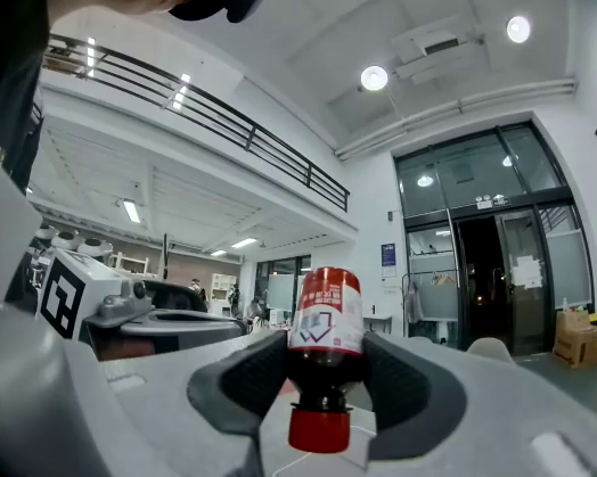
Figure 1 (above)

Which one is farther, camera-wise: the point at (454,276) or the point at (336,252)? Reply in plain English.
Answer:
When the point at (454,276) and the point at (336,252) are compared by camera distance, the farther is the point at (336,252).
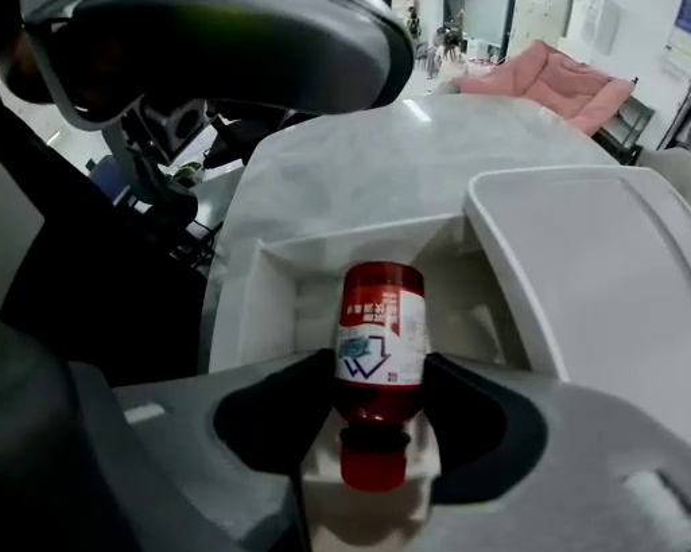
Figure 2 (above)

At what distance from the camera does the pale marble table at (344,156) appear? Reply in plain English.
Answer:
The z-distance from the camera to the pale marble table at (344,156) is 0.27 m.
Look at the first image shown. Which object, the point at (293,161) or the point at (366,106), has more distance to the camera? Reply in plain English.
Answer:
For the point at (293,161) versus the point at (366,106), the deeper object is the point at (366,106).
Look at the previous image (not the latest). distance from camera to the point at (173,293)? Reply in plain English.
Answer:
The camera depth at the point at (173,293) is 0.53 m.
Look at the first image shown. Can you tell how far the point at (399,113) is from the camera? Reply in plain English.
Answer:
The point at (399,113) lies at roughly 3.24 m from the camera.
